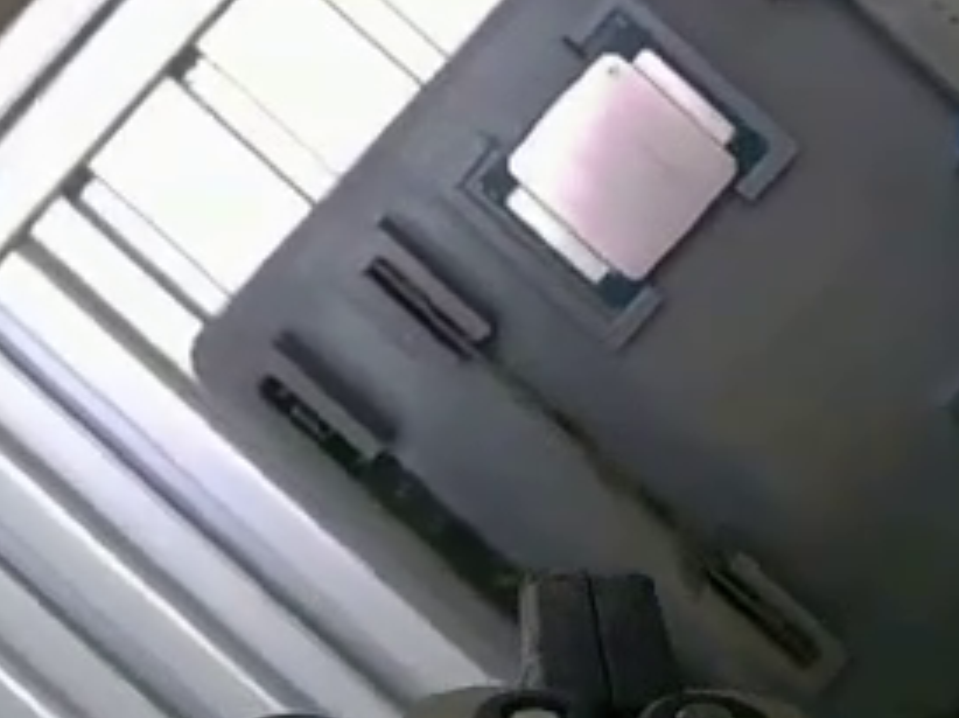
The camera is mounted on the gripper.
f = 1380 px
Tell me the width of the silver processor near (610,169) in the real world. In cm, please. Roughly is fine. 5 cm
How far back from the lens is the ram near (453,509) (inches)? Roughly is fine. 13 in
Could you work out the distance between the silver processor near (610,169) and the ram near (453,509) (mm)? 91 mm
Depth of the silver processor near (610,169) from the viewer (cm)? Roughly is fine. 32 cm
